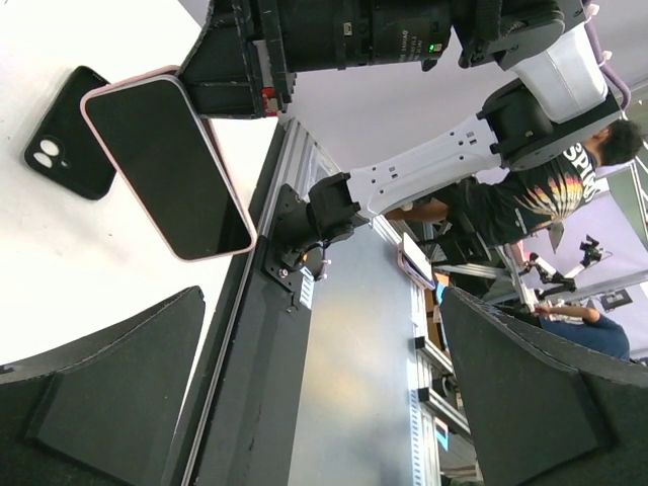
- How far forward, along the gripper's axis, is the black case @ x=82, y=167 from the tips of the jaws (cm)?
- The black case @ x=82, y=167: 23.0 cm.
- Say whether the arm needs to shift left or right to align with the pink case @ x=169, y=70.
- Pretty sure it's left.
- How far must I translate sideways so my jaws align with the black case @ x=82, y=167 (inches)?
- 9.5 in left, more or less.
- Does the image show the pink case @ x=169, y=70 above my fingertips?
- Yep.
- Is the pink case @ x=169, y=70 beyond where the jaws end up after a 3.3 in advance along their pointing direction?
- Yep
